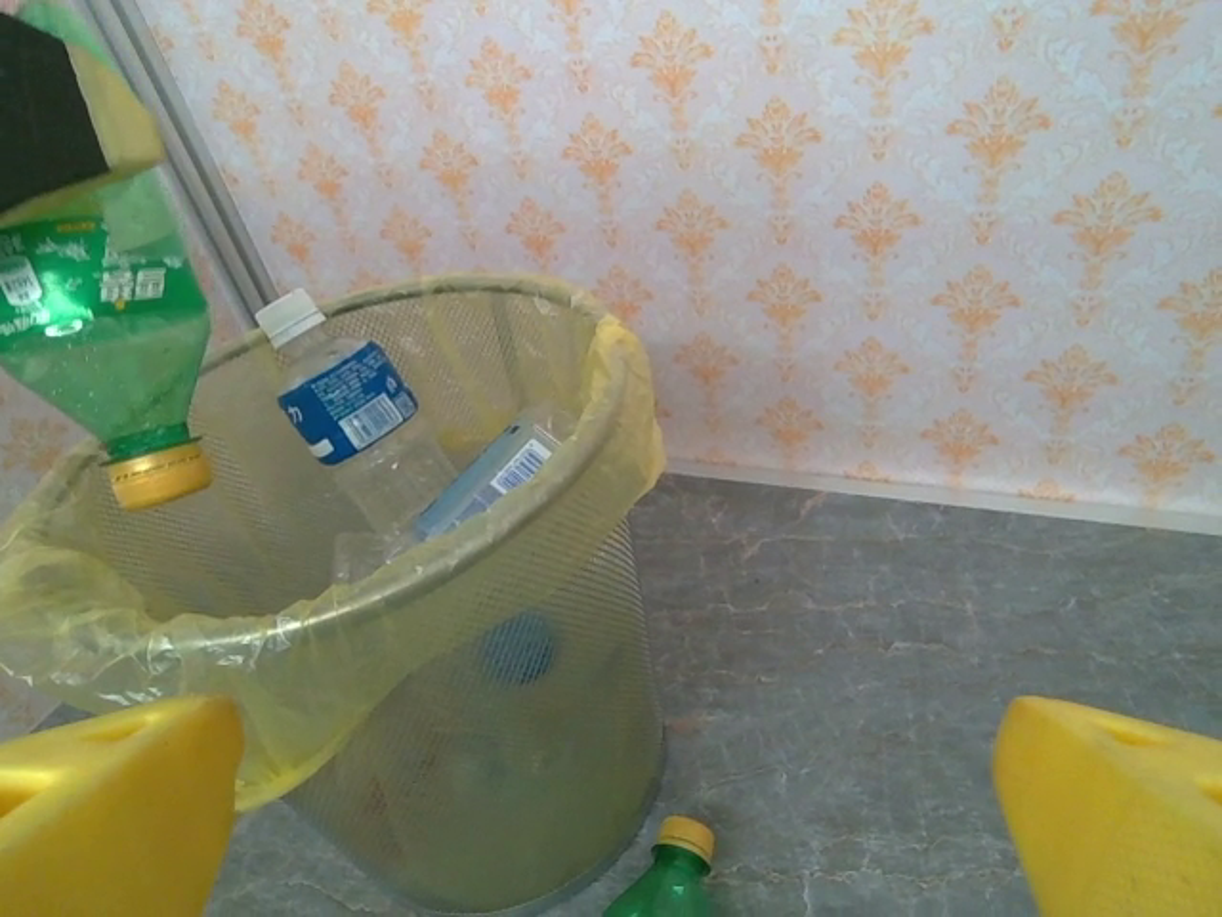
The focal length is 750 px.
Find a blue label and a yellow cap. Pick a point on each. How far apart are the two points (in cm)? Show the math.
Blue label: at (354, 402), depth: about 39.3 cm
Yellow cap: at (155, 478), depth: about 25.2 cm
Difference in the image plane: about 4.0 cm
Depth difference = 39.3 - 25.2 = 14.1 cm
Distance = sqrt(difference in the image plane^2 + depth difference^2) = sqrt(4.0^2 + 14.1^2) = 14.7 cm
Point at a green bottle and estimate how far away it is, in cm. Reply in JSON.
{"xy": [669, 889], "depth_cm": 36.9}
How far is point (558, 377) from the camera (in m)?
0.42
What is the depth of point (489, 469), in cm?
37.4
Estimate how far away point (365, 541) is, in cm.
45.6
